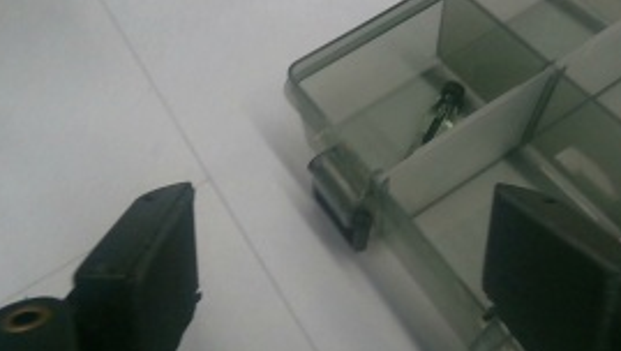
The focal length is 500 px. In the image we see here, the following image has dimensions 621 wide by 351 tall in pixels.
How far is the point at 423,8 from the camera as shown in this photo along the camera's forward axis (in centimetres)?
17.5

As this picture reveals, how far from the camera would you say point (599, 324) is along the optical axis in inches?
2.76

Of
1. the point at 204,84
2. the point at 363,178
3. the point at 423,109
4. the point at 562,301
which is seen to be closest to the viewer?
the point at 562,301

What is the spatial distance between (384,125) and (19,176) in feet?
0.490

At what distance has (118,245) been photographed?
0.076 metres

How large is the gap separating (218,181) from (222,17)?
8.5 centimetres

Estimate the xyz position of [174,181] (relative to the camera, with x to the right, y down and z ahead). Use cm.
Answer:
(-5.3, 0.2, 19.2)

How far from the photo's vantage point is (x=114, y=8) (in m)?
0.243

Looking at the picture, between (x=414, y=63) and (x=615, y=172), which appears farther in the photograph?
(x=414, y=63)

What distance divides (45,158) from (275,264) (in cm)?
11.1

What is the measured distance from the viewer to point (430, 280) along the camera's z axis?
0.139 m

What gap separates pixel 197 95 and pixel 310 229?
0.260 ft

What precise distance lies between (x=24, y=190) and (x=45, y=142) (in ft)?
0.076

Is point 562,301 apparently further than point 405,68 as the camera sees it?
No

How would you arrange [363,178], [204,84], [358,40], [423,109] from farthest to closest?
[204,84] > [423,109] > [358,40] > [363,178]

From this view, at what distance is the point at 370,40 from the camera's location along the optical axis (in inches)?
6.68

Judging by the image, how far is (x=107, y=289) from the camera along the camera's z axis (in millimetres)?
67

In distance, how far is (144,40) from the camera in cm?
23.0

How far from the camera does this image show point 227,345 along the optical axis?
0.160m

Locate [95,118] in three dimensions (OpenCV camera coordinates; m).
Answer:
(-0.092, -0.024, 0.212)

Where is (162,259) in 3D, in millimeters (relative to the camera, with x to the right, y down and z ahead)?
(-24, 14, 79)

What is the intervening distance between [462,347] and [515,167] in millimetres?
66

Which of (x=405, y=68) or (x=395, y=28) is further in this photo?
(x=405, y=68)
